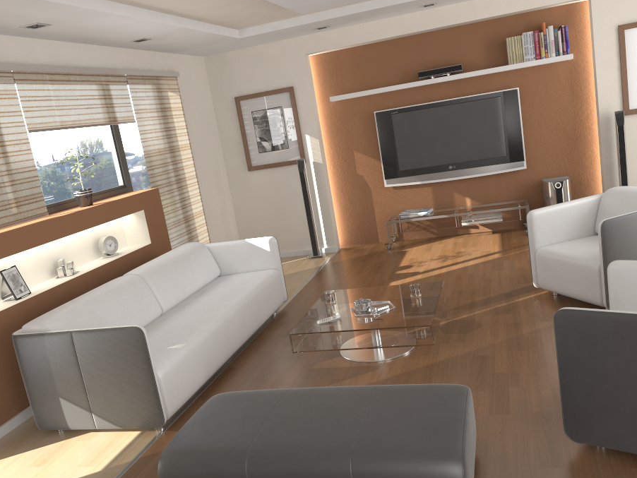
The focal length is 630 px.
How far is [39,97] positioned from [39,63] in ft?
0.92

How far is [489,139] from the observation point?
6.94 meters

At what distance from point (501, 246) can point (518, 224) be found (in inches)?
32.2

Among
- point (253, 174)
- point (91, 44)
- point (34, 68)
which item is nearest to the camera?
point (34, 68)

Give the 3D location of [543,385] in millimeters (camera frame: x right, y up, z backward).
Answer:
(1212, -788, -3358)

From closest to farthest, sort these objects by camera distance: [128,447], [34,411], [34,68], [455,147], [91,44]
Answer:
[128,447], [34,411], [34,68], [91,44], [455,147]

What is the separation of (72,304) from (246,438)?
1.88 meters

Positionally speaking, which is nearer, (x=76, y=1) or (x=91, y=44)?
(x=76, y=1)

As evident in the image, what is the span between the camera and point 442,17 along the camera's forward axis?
664cm

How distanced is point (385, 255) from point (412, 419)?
4.46 m

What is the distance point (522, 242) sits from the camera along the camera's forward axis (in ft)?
21.3

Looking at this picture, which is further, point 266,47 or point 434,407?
point 266,47

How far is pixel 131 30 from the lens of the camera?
16.6ft

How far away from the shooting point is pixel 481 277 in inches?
216

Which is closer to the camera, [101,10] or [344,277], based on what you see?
[101,10]

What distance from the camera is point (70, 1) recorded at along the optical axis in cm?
389

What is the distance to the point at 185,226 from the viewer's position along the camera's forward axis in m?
6.54

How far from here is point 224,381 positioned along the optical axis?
4.14 meters

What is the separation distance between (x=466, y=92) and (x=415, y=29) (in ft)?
2.93

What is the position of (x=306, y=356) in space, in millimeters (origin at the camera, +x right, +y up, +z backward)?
(-81, -817, -4349)

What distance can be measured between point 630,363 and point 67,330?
287 cm

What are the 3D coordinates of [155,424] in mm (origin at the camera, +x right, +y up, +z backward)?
(-915, -1044, -3505)

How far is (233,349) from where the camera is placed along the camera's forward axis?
4.40 meters
